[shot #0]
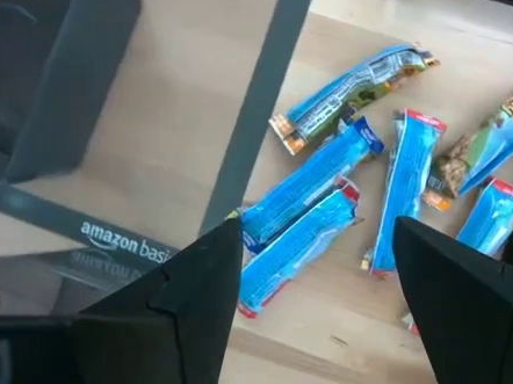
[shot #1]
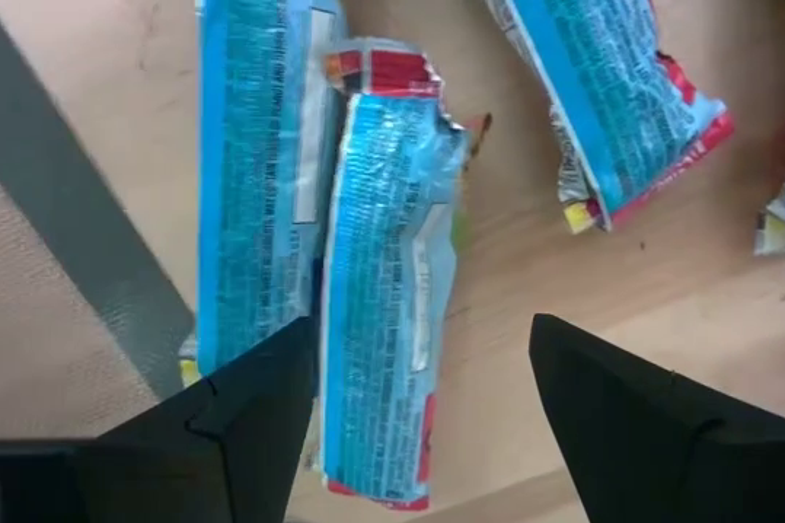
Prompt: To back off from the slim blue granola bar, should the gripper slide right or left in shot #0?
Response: Left

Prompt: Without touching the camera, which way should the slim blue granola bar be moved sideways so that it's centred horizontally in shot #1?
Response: Right

